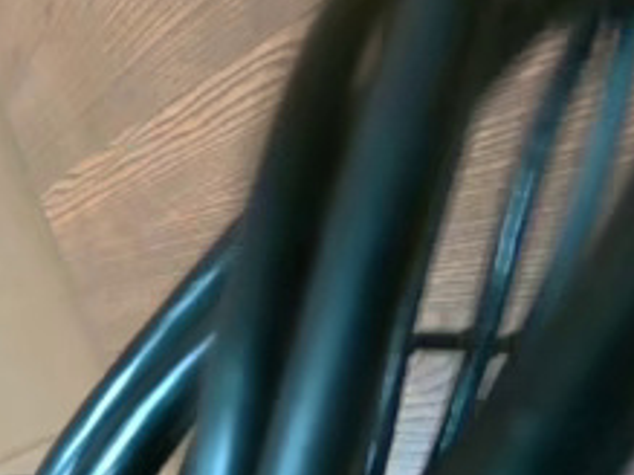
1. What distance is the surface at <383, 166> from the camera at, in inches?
3.1 inches
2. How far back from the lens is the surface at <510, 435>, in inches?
2.6 inches
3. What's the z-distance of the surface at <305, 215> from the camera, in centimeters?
8.1 centimeters
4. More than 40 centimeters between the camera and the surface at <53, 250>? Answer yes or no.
yes
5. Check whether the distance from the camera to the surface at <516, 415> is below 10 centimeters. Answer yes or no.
yes
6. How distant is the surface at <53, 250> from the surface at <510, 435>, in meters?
0.902 meters
